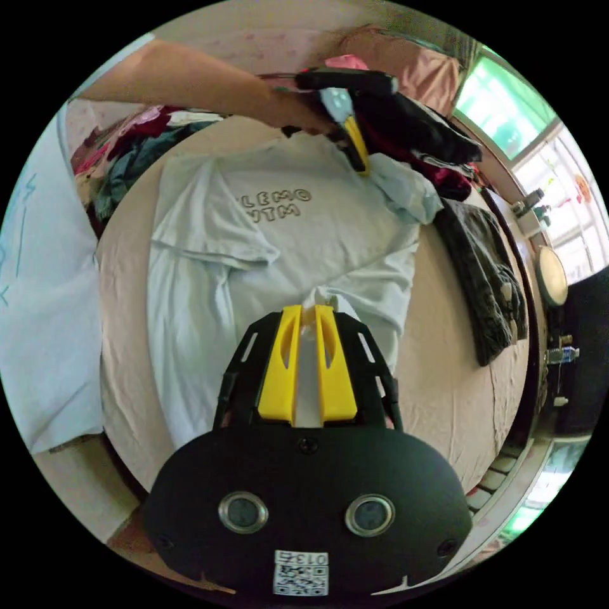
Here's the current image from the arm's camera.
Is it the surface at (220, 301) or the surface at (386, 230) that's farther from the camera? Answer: Of the surface at (220, 301) and the surface at (386, 230), the one sitting further away is the surface at (386, 230).
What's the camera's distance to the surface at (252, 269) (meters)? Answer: Looking through the camera, the surface at (252, 269) is about 0.211 m away.
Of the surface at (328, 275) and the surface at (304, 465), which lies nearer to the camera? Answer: Comparing the surface at (328, 275) with the surface at (304, 465), the nearer to the camera is the surface at (304, 465).
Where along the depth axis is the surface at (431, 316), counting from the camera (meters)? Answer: The surface at (431, 316) appears at a camera distance of 0.245 m.
